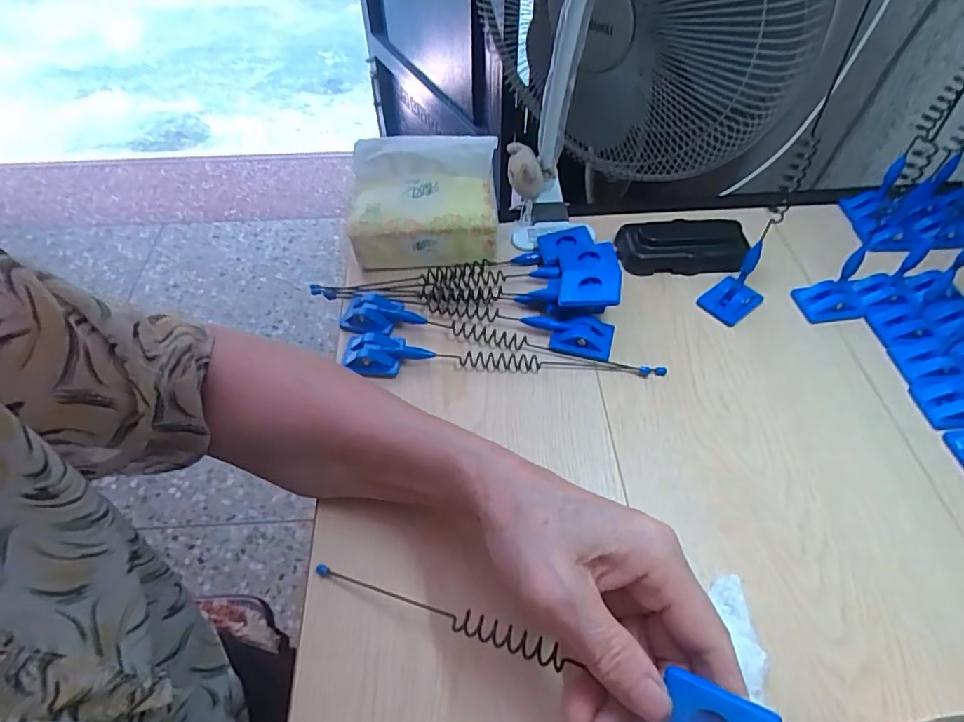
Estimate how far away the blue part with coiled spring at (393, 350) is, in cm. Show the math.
Endpoints: (352, 339), (664, 375)
Real span ≈ 23.1 cm
Span in the image = √((664 - 352)² + (375 - 339)²) = 314 px
Focal length ≈ 540 px
Distance = focal length · real span / span in the image = 540 · 23.1 / 314 = 39.7 cm
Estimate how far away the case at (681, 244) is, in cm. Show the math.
Endpoints: (615, 247), (749, 245)
Real span ≈ 11.5 cm
Span in the image = √((749 - 615)² + (247 - 245)²) = 134 px
Distance = focal length · real span / span in the image = 540 · 11.5 / 134 = 46.3 cm
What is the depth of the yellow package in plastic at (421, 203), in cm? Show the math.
Endpoints: (346, 219), (498, 219)
Real span ≈ 12.9 cm
Span in the image = 498 - 346 = 152 px
Distance = focal length · real span / span in the image = 540 · 12.9 / 152 = 45.8 cm
